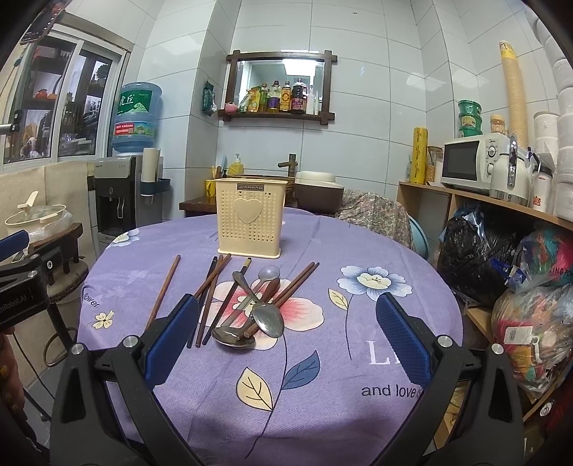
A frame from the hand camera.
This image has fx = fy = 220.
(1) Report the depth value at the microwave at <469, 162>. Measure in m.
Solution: 0.706 meters.
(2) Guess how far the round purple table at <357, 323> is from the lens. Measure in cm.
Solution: 26.0 centimeters.
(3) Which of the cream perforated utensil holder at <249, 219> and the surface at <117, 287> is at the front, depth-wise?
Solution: The surface at <117, 287>.
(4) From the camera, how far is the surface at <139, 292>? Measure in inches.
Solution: 10.6 inches.
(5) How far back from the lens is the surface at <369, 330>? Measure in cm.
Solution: 24.5 centimeters.
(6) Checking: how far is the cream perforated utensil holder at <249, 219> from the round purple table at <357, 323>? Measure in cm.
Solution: 27.6 centimeters.
